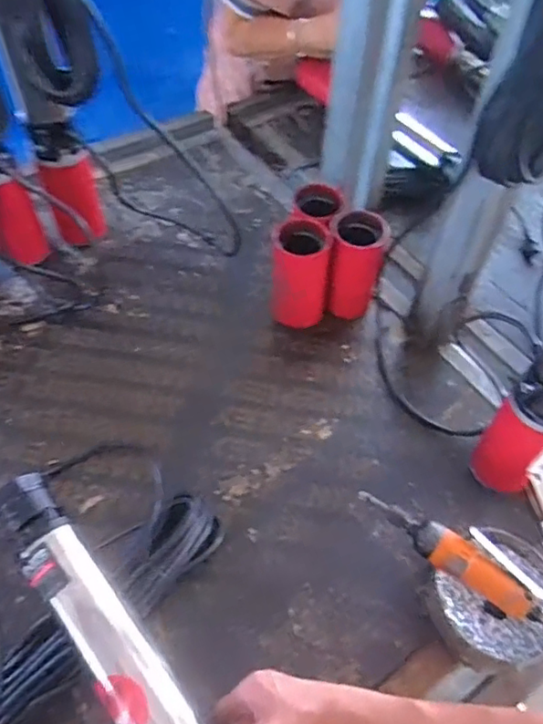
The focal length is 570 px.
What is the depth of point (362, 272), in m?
0.816
